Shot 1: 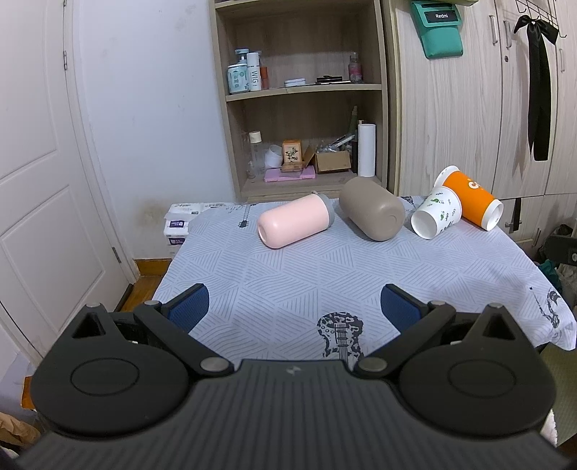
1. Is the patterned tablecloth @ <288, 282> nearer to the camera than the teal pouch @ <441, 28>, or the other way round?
the patterned tablecloth
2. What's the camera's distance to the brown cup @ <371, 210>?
roughly 15.0 inches
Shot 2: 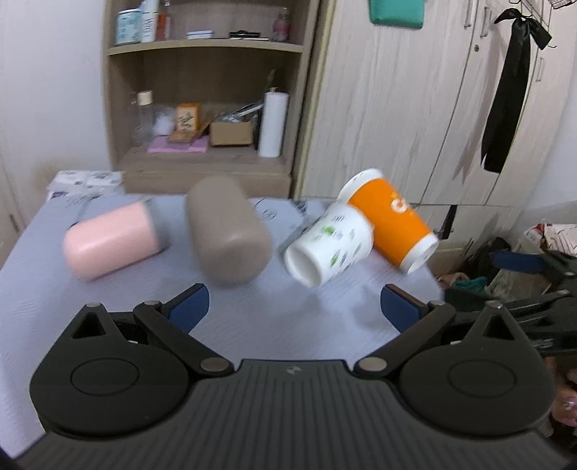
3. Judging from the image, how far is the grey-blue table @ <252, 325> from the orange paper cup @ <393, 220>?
roughly 8.1 inches
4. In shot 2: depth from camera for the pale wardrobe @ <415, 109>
roughly 22.5 inches
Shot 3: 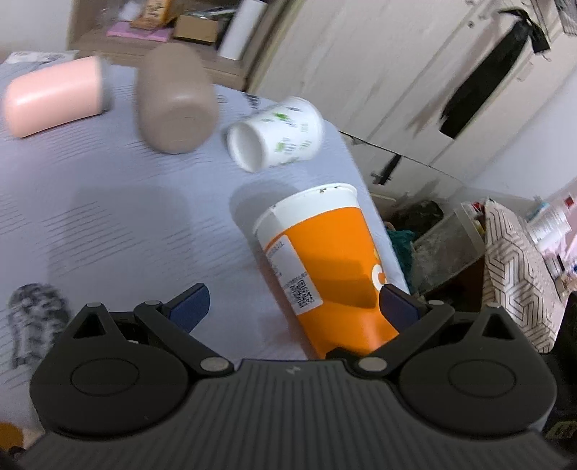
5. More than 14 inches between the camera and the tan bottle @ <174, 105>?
no
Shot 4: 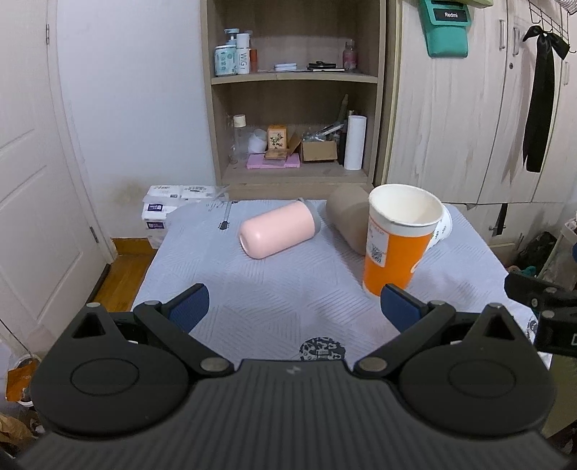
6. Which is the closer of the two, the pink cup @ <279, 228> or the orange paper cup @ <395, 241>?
the orange paper cup
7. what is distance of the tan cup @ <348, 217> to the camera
roughly 15.2 inches
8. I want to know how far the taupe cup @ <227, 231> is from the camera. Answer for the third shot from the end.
roughly 9.2 inches
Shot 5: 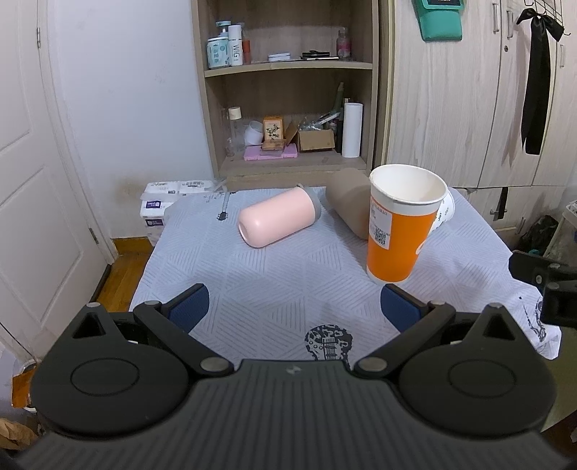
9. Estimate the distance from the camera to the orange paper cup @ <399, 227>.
roughly 10.0 inches
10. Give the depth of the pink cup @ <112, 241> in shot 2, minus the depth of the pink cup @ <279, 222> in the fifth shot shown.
-5.8 inches
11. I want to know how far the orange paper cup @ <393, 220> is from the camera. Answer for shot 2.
roughly 12.4 inches
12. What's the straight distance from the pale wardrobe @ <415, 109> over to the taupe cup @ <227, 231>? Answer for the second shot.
roughly 22.5 inches
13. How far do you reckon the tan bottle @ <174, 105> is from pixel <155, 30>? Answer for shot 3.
roughly 23.3 inches
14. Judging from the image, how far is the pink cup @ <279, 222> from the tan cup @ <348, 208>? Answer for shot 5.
roughly 3.9 inches
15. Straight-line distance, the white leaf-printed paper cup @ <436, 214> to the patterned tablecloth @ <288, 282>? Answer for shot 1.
roughly 9.9 inches
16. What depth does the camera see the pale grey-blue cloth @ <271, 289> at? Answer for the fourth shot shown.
roughly 13.6 inches
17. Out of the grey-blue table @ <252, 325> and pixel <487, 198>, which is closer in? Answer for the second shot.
the grey-blue table @ <252, 325>
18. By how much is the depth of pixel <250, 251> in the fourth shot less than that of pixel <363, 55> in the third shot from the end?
6.4 inches
